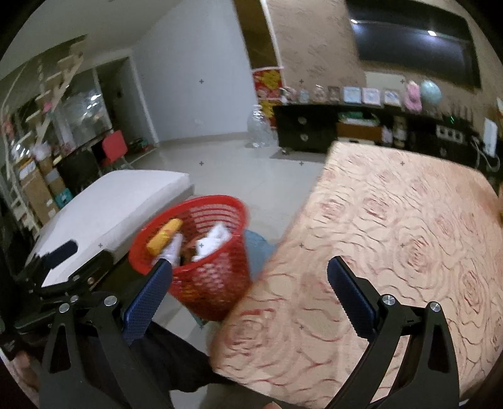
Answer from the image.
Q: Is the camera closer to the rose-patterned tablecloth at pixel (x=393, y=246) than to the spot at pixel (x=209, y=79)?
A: yes
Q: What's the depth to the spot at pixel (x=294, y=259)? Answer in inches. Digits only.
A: 11.3
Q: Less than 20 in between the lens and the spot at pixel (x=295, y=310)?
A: yes
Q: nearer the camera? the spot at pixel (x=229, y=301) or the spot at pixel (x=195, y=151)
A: spot at pixel (x=229, y=301)
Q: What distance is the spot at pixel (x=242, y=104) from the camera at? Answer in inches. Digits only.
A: 79.3
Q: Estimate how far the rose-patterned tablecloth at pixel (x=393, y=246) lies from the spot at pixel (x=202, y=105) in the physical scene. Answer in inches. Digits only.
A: 104.6
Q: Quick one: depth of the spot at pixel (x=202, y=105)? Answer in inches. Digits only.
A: 90.8
